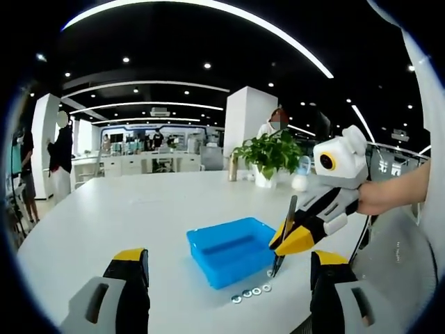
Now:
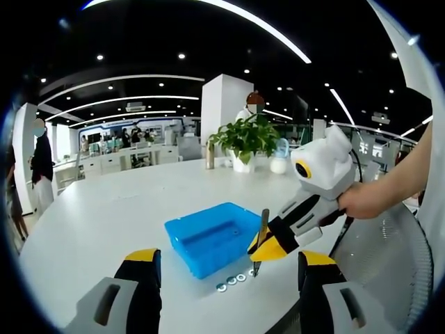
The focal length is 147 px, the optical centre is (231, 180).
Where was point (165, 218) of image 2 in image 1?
[186, 228]
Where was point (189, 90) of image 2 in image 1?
[214, 100]
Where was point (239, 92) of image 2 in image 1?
[263, 105]
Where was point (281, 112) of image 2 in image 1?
[304, 127]
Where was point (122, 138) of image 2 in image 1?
[145, 141]
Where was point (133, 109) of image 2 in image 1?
[158, 114]
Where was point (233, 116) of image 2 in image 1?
[257, 129]
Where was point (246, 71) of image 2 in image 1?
[270, 84]
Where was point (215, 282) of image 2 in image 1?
[231, 294]
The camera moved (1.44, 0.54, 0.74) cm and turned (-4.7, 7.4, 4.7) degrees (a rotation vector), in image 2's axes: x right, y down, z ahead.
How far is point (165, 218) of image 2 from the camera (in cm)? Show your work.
Same point in image 1: (186, 228)
Lens distortion: too large to triangulate
Depth by eye ≈ 36.4 cm
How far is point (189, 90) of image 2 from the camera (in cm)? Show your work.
Same point in image 1: (214, 100)
Lens distortion: too large to triangulate
Depth by eye ≈ 366.2 cm
